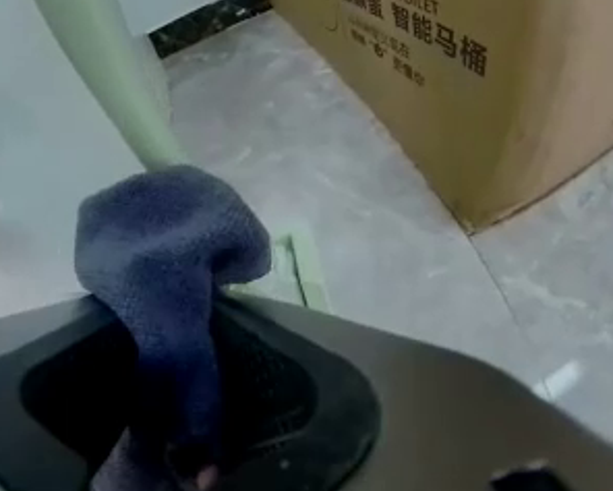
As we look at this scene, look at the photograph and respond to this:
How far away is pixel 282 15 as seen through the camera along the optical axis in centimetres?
67.6

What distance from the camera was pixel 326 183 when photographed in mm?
428

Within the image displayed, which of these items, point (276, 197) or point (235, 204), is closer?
point (235, 204)

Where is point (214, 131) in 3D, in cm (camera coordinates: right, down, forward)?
(-15.8, -20.0, 52.4)

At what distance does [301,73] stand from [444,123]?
35.2cm

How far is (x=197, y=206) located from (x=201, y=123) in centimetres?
52.3

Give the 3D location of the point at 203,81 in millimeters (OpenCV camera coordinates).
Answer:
(-216, -365, 619)

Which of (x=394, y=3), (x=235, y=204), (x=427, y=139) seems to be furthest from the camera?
(x=427, y=139)

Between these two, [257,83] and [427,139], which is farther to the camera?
[257,83]

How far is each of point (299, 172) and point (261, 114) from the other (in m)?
0.158

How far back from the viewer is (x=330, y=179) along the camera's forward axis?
432 millimetres

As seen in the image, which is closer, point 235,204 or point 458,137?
point 235,204

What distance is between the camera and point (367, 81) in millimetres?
427

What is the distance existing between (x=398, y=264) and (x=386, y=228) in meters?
0.044

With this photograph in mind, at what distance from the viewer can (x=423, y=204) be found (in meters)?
0.391

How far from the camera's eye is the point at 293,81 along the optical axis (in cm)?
55.0

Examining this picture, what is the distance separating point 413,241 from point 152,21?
0.832 m

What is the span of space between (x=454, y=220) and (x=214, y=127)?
409mm

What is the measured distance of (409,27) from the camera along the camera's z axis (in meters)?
0.265

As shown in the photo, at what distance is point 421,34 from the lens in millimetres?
256

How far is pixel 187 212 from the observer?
0.091m

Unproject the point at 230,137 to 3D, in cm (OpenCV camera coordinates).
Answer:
(-12.2, -18.0, 50.6)

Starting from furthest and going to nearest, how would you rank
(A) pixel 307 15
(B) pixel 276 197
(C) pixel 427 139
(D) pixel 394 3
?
(A) pixel 307 15
(B) pixel 276 197
(C) pixel 427 139
(D) pixel 394 3
